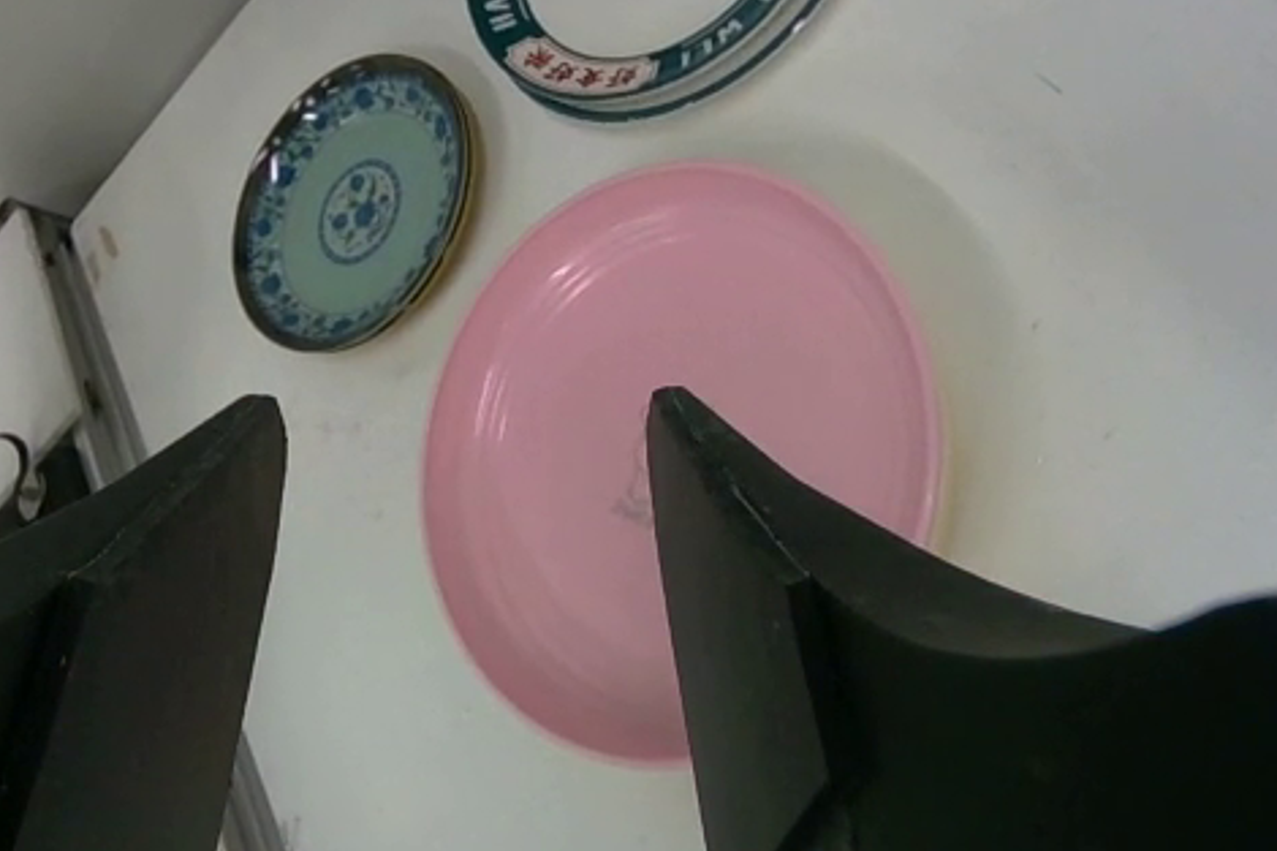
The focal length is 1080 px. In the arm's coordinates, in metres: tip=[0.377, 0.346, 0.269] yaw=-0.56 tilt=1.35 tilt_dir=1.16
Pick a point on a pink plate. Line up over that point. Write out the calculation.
Pink plate: pixel (718, 281)
Where the gripper would land: (932, 596)
Gap right in the picture ≈ -0.051 m
Gap up in the picture ≈ 0.111 m
Picture right, in the arm's axes = (cos(yaw), sin(yaw)) = (cos(-0.56), sin(-0.56)) = (0.847, -0.531)
Picture up, in the arm's axes = (-sin(yaw), cos(yaw)) = (0.531, 0.847)
Move = gap right × picture right + gap up × picture up = -0.051 × (0.847, -0.531) + 0.111 × (0.531, 0.847) = (0.016, 0.121) m
Target = tip + move = (0.377, 0.346) + (0.016, 0.121) = (0.393, 0.467) m
Distance to move = √(0.016² + 0.121²) = 0.122 m
Lined up to begin with (within 0.02 m)? 0.122 ≥ 0.02, so no
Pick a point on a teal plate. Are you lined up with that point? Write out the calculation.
Teal plate: pixel (354, 191)
Where the gripper would land: (932, 596)
Gap right in the picture ≈ -0.237 m
Gap up in the picture ≈ 0.212 m
Picture right, in the arm's axes = (cos(yaw), sin(yaw)) = (cos(-0.56), sin(-0.56)) = (0.847, -0.531)
Picture up, in the arm's axes = (-sin(yaw), cos(yaw)) = (0.531, 0.847)
Move = gap right × picture right + gap up × picture up = -0.237 × (0.847, -0.531) + 0.212 × (0.531, 0.847) = (-0.088, 0.305) m
Target = tip + move = (0.377, 0.346) + (-0.088, 0.305) = (0.289, 0.651) m
Distance to move = √((-0.088)² + 0.305²) = 0.317 m
Lined up (within 0.02 m)? 0.317 ≥ 0.02, so no
